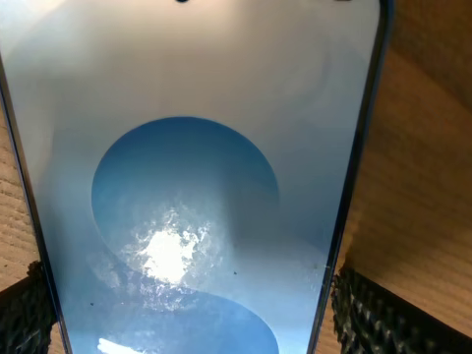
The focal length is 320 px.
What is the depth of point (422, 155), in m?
0.078
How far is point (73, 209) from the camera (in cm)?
8.2
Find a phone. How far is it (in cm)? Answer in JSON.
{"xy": [188, 103], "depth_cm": 7.1}
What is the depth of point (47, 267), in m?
0.091
